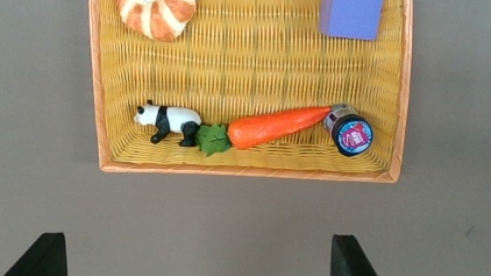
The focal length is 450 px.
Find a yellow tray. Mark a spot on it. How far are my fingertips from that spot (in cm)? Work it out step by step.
Where the fingertips would meet: at (198, 261), depth ≈ 16.4 cm
Yellow tray: at (253, 54), depth ≈ 62.1 cm
Ahead = object depth - fingertip depth = 62.1 - 16.4 = 45.7 cm
Right of the fingertips ≈ 4.6 cm
Down from the fingertips ≈ -11.3 cm
Distance = √(ahead² + right² + down²) = √(45.7² + 4.6² + (-11.3)²) = 47.3 cm
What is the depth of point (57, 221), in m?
0.67
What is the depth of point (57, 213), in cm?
67.1
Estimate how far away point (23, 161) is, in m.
0.66
